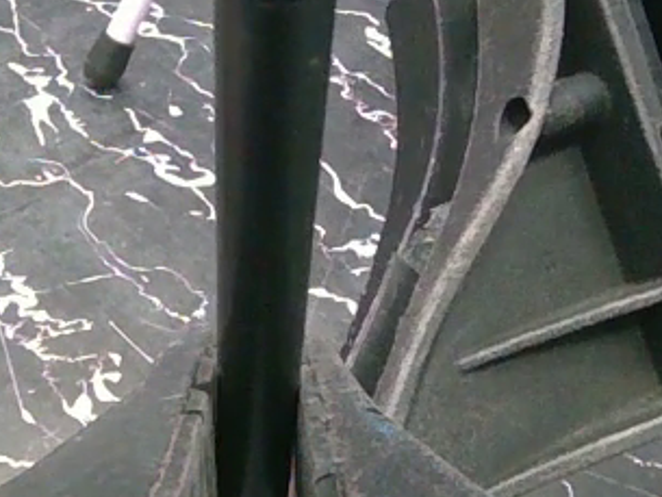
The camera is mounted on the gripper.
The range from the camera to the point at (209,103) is 0.456 m.
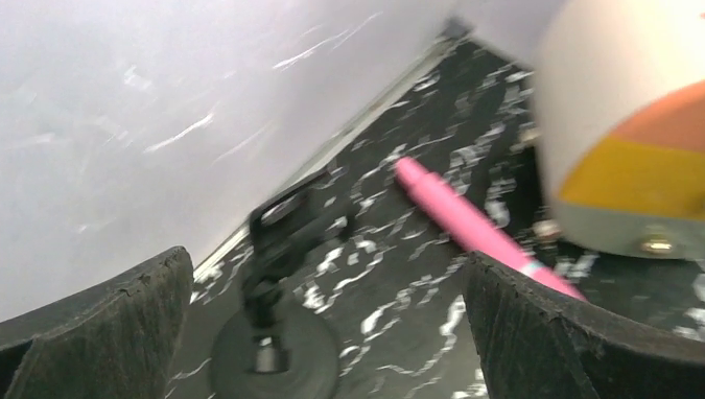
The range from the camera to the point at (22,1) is 0.195 m.
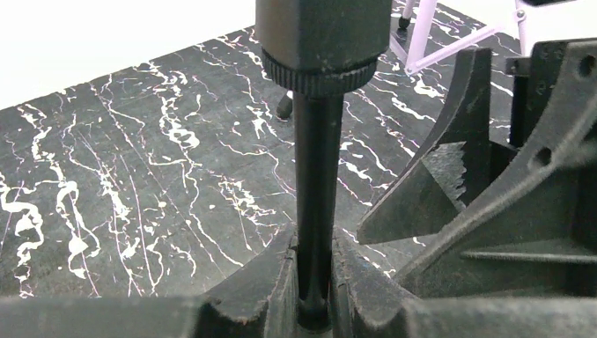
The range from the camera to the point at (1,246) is 0.347 m.
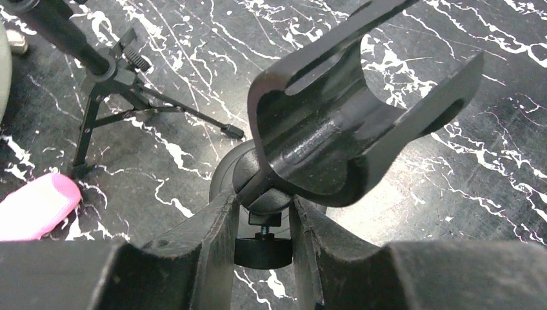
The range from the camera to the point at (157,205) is 0.273 m.
